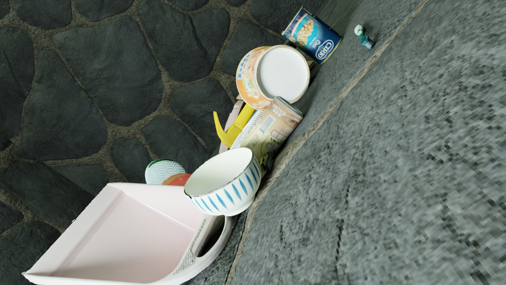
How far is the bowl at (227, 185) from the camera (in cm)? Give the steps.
Edges: (185, 183), (260, 183)
True span ≈ 11.1 cm
Span in pixels = 260 - 185 = 75 px
Focal length ≈ 360 px
Depth = focal length · true span / span in pixels = 360 · 11.1 / 75 = 53.3 cm
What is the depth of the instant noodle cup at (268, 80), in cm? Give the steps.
Edges: (235, 77), (309, 77)
True span ≈ 16.0 cm
Span in pixels = 309 - 235 = 74 px
Depth = focal length · true span / span in pixels = 360 · 16.0 / 74 = 77.8 cm
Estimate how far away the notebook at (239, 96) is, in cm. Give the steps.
Edges: (238, 100), (314, 62)
True span ≈ 22.5 cm
Span in pixels = √((314 - 238)² + (100 - 62)²) = 85 px
Depth = focal length · true span / span in pixels = 360 · 22.5 / 85 = 95.3 cm
